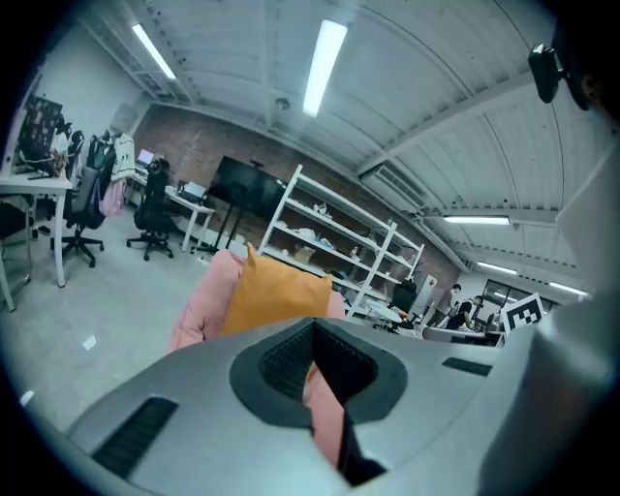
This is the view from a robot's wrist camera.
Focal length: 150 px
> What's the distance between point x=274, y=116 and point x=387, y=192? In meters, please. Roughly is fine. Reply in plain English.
About 2.7 metres.
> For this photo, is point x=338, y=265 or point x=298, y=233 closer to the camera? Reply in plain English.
Point x=298, y=233.
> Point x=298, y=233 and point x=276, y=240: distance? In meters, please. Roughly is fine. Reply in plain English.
Looks like 0.7 metres.
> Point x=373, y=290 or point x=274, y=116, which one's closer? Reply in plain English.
Pretty sure it's point x=274, y=116.
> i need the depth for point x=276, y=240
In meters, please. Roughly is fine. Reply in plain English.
2.8 metres, roughly.
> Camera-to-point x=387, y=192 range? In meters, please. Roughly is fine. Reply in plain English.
Estimated at 2.7 metres.
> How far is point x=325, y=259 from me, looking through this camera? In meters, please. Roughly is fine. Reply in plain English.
It's roughly 3.1 metres from the lens.
